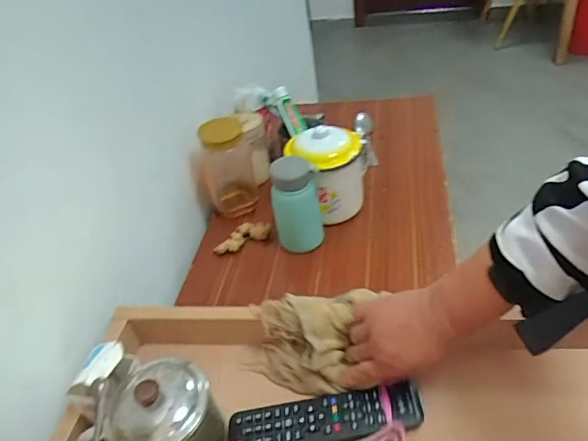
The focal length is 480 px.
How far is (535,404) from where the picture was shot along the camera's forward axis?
1.552ft

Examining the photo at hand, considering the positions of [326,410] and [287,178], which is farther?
[287,178]

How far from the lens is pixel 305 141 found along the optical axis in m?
0.756

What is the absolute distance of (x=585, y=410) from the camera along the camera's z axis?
1.498 feet

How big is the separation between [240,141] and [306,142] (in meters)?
0.108

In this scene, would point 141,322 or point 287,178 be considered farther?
point 287,178

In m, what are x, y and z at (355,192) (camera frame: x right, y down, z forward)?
(0.103, -0.046, 0.787)

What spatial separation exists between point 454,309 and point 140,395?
0.289m

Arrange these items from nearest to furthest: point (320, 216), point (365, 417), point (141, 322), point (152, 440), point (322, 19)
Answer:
1. point (152, 440)
2. point (365, 417)
3. point (141, 322)
4. point (320, 216)
5. point (322, 19)

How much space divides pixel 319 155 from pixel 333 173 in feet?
0.118

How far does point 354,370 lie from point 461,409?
0.383 feet

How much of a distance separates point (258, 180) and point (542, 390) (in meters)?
0.615

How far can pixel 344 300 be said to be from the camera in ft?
1.812

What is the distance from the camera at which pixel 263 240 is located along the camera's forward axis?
81.6cm

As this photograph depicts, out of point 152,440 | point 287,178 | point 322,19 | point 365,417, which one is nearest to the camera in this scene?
point 152,440

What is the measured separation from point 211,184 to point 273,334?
406mm

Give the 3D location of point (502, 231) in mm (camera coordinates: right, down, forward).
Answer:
(178, 10, 394)

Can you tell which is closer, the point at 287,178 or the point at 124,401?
the point at 124,401

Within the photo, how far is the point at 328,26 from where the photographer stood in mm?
2713

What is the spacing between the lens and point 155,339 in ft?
1.993

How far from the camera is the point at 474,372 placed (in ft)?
1.680

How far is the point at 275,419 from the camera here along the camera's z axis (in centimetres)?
49.5

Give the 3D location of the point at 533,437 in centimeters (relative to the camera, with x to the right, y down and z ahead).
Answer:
(23.1, 20.9, 44.2)
